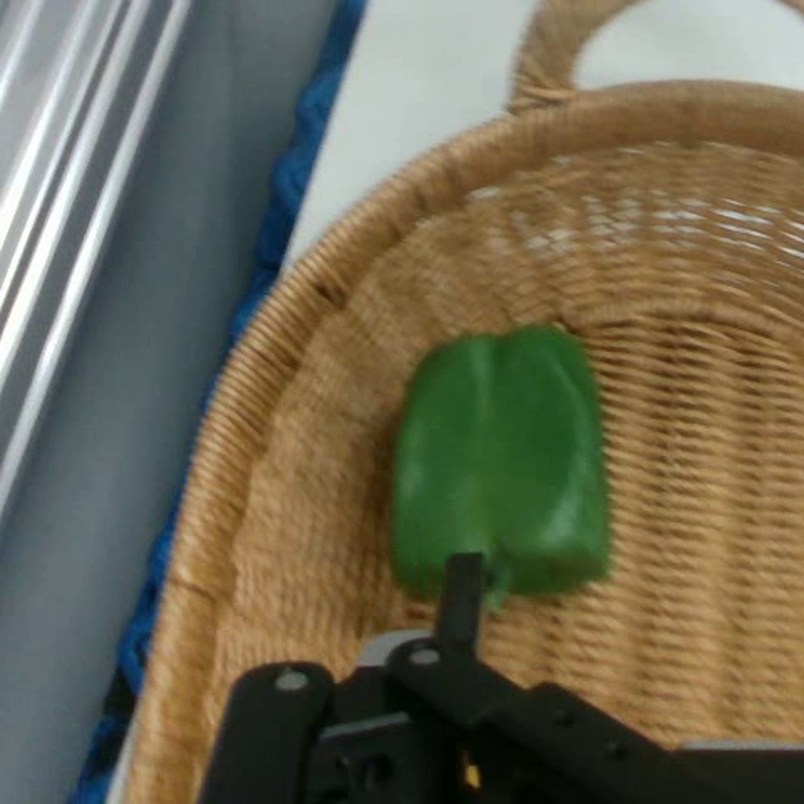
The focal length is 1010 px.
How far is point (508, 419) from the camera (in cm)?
28.6
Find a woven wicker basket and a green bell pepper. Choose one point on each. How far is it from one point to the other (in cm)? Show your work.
Woven wicker basket: pixel (754, 111), depth ≈ 29.7 cm
Green bell pepper: pixel (498, 461), depth ≈ 28.2 cm
Difference across the image ≈ 12.6 cm
Depth difference = 29.7 - 28.2 = 1.5 cm
Total distance = √(difference across the image² + depth difference²) = √(12.6² + 1.5²) = 12.7 cm
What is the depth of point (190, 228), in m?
0.630
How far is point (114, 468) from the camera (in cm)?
59.0
